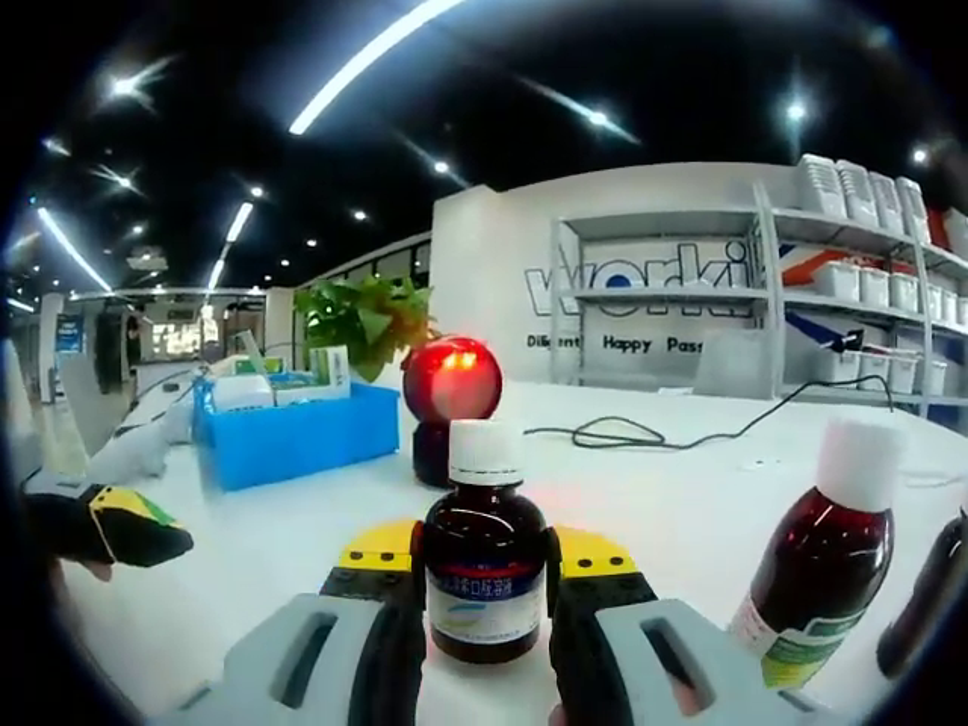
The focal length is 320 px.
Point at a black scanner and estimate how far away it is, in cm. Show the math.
Position in the image: (449, 389)
Endpoints: (415, 416), (497, 403)
Size in the image = √((497 - 415)² + (416 - 403)²) = 83 px
Real size ≈ 7.8 cm
Distance from the camera = focal length · real size / size in the image = 320 · 7.8 / 83 = 30.1 cm
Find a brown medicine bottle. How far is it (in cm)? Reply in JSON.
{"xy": [484, 569], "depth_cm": 8.5}
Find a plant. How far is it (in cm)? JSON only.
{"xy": [365, 325], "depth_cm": 54.7}
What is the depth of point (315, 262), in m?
5.179
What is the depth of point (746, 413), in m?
0.521
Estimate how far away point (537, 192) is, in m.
2.803
